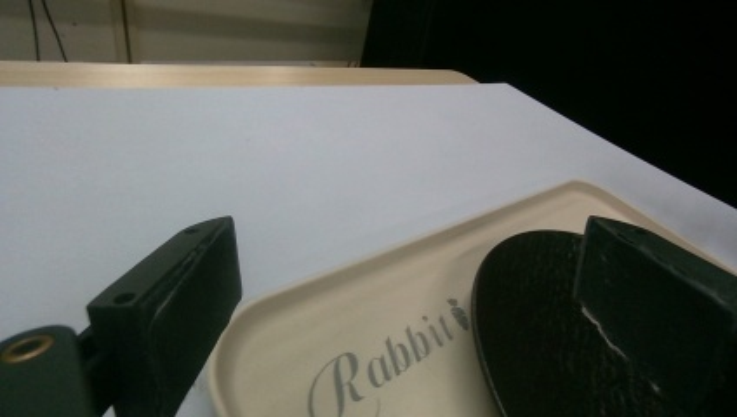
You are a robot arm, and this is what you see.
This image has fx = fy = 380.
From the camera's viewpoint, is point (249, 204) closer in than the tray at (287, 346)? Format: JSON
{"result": false}
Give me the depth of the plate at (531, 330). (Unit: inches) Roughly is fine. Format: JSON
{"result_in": 7}
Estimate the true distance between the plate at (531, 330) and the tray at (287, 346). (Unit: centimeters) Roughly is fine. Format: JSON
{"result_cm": 11}
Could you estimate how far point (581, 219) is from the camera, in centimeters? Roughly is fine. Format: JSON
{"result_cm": 32}
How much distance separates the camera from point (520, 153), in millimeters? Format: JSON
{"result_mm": 410}
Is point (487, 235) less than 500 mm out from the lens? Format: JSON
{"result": true}
